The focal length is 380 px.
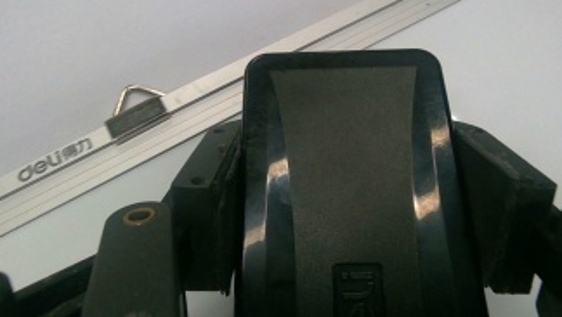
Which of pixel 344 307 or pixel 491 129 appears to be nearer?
pixel 344 307

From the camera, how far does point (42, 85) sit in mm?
143

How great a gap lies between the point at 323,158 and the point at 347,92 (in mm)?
17

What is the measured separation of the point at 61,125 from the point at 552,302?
148 millimetres

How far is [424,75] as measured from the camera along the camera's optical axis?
3.35 inches

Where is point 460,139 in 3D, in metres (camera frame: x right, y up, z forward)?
(0.040, 0.004, 0.081)

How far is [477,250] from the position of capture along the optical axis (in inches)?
2.89

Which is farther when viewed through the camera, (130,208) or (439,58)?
(439,58)

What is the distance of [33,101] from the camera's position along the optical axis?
0.462ft

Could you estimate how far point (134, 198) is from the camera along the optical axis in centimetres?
11.4

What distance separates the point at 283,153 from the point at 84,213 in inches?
2.68

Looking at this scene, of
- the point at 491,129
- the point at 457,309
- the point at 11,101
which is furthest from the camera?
the point at 11,101

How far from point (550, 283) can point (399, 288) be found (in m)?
0.025

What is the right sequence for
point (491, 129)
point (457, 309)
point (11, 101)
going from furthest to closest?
point (11, 101), point (491, 129), point (457, 309)

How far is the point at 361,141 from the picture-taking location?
0.080 m

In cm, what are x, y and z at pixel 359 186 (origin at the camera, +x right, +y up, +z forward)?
(1.6, -0.6, 7.7)

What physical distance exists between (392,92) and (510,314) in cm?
6.7

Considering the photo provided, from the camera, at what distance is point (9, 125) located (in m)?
0.138

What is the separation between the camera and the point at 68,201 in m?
0.114

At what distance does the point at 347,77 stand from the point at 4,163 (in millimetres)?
120

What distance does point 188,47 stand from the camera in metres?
0.145

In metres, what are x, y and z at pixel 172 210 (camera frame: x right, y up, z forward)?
(-0.020, -0.009, 0.071)

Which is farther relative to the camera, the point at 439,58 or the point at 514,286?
the point at 439,58
